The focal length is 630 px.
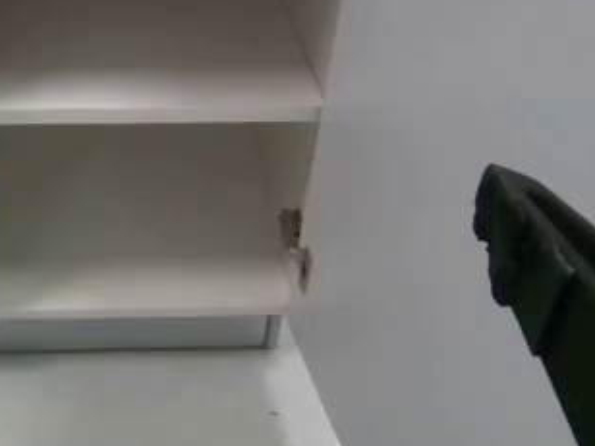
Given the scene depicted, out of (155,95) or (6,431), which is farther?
(6,431)

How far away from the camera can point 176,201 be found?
0.87 meters

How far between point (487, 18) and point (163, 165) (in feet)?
2.02

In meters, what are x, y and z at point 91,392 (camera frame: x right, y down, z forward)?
(-0.271, 0.224, 0.800)

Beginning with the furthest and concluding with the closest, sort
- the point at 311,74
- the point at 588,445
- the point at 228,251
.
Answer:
the point at 228,251 → the point at 311,74 → the point at 588,445

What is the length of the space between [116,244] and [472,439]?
0.52m

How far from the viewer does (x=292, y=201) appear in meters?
0.76

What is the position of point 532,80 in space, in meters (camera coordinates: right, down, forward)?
(0.118, -0.074, 0.346)

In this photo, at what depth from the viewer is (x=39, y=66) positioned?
622 mm

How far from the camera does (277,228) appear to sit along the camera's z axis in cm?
85.8

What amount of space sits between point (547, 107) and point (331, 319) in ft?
1.21

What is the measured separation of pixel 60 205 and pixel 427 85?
0.58 metres

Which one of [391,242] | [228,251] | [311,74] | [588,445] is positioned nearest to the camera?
[588,445]

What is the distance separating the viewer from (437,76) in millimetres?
427

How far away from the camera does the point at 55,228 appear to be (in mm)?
809

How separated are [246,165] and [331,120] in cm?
34.3

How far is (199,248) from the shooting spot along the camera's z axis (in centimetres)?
82.3

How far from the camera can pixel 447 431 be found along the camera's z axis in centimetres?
47.1

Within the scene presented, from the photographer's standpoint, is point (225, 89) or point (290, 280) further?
point (290, 280)

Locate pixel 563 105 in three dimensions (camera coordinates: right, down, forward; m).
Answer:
(0.126, -0.057, 0.327)

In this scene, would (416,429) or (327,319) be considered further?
(327,319)

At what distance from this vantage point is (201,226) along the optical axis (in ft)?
2.77

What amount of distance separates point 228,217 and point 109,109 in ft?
1.05
